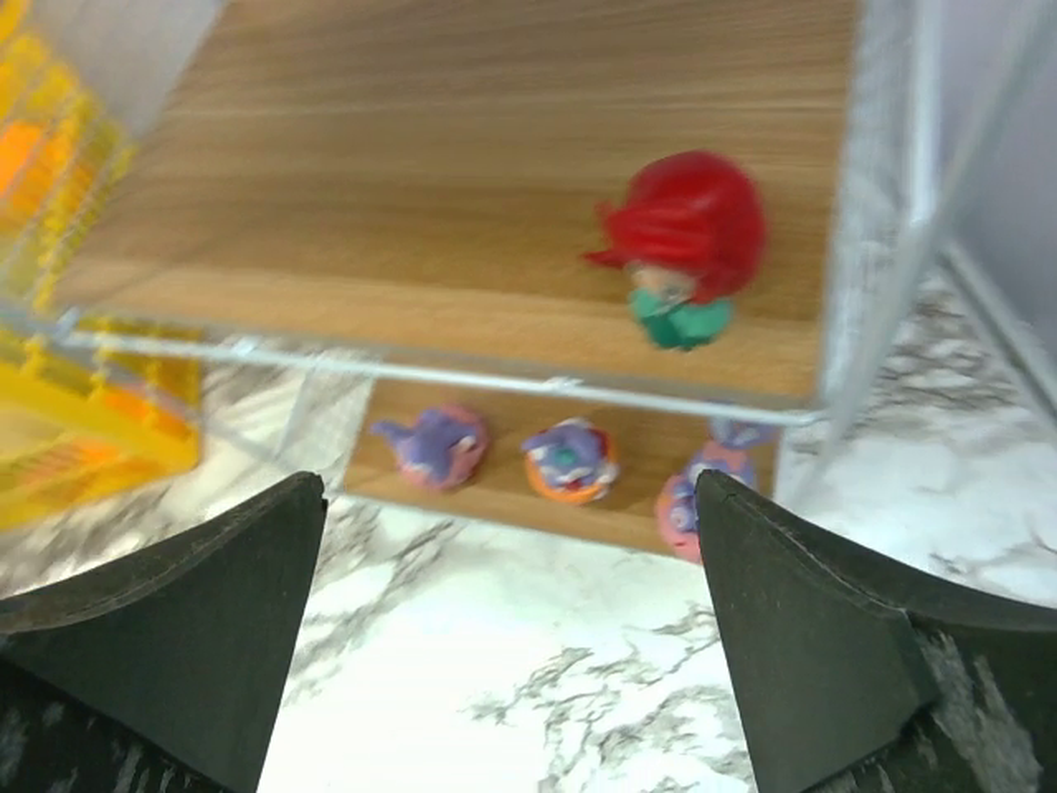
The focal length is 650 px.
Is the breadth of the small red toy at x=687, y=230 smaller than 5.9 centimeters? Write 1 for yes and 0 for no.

1

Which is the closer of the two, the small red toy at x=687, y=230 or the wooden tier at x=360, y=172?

small red toy

